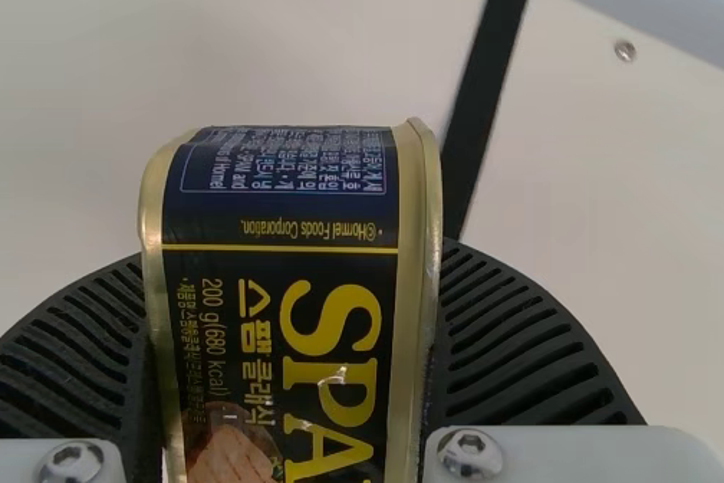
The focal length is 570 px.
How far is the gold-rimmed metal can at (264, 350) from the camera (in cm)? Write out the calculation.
Real size: about 4.4 cm
Edges: (155, 350), (427, 350)
Apparent size = 427 - 155 = 272 px
Distance = focal length * real size / apparent size = 570 * 4.4 / 272 = 9.2 cm
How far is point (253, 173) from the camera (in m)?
0.09
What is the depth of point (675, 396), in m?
0.28
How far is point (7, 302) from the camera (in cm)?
23.1
